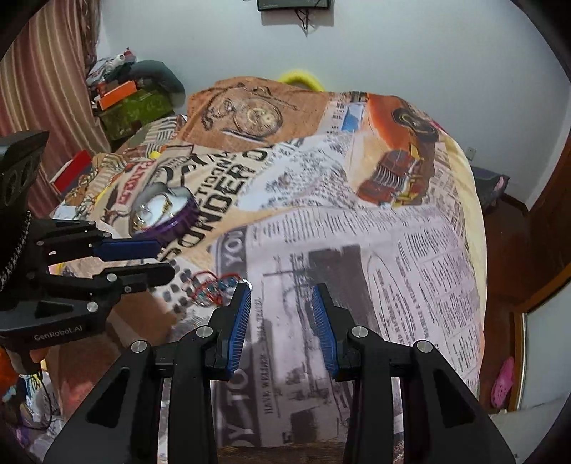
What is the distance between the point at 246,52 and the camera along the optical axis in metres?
1.02

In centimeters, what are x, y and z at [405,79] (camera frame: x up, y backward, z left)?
(90.0, -86.4, -73.1)

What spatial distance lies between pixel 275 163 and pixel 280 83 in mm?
476

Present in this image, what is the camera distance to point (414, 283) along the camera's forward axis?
194 millimetres

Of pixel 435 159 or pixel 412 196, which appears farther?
pixel 435 159

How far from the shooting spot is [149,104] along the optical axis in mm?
1198

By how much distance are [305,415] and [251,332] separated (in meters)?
0.08

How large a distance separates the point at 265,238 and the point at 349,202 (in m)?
0.12

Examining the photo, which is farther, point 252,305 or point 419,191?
point 419,191

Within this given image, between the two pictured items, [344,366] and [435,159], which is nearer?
[344,366]

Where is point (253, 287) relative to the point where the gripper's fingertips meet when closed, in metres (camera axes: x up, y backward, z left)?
(-0.009, -0.061, 0.023)

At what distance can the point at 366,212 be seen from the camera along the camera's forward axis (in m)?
0.25

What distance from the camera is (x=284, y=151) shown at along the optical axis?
0.36 metres

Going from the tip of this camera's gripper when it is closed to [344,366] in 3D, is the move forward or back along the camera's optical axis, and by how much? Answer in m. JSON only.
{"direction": "back", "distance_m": 0.064}

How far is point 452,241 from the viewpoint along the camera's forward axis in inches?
8.80

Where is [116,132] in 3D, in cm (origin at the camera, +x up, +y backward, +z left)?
(80.5, -122.6, 125.5)

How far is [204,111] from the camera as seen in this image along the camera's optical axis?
50.6cm

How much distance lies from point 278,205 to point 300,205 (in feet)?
0.11

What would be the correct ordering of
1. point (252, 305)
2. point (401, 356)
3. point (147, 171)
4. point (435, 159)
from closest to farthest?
point (401, 356)
point (252, 305)
point (147, 171)
point (435, 159)

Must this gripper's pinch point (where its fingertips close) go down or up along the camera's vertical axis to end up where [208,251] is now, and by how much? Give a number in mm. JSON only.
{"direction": "up", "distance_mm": 21}

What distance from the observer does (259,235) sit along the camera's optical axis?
21.2 cm

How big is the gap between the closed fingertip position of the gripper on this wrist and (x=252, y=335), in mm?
51

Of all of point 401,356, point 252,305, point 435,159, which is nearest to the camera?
point 401,356

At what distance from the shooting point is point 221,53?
104.2 cm

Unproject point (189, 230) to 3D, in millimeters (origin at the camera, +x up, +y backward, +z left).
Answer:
(8, -276, 118)

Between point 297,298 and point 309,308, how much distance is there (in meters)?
0.01
